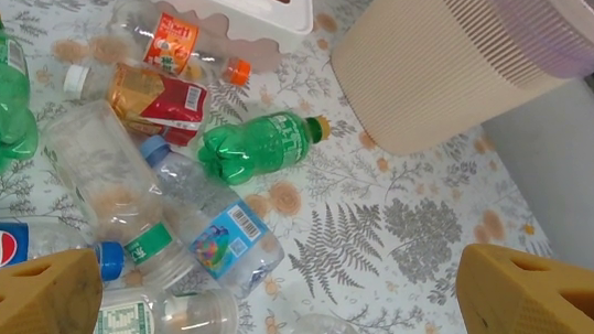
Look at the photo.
[request] Which side of the white-necked bottle @ (146,324) do I put my fingers on to slide it closer to the gripper, right or left, in the camera view?
[reply] Left.
[request] From the camera's point of view, which way should the gripper move to get away from the smooth matt white plastic cap @ (77,73), left or right?
[reply] Right.
[request] If y grows downward from the top of the photo, does the white-necked bottle @ (146,324) have a smaller y than the smooth matt white plastic cap @ (77,73)?
[reply] No.
[request] A curtain is raised over the photo from its bottom edge. Which of the smooth matt white plastic cap @ (77,73) or the white-necked bottle @ (146,324) gets covered first?
[reply] The white-necked bottle.
